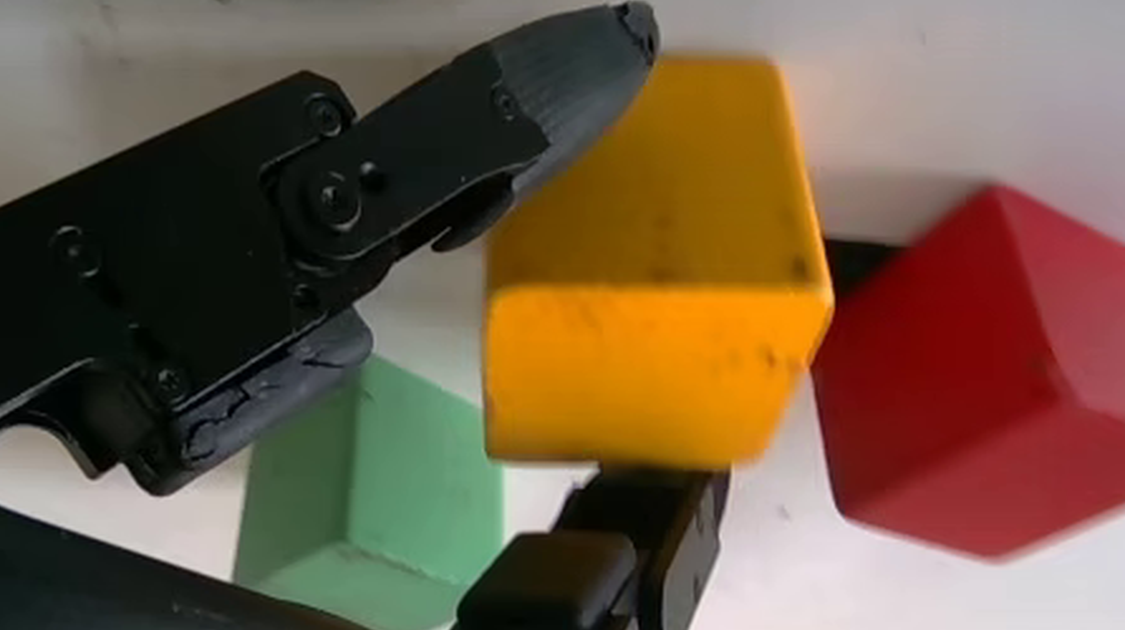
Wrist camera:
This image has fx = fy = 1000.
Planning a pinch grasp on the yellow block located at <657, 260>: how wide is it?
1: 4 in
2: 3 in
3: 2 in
3
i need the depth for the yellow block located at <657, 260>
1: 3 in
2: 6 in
2
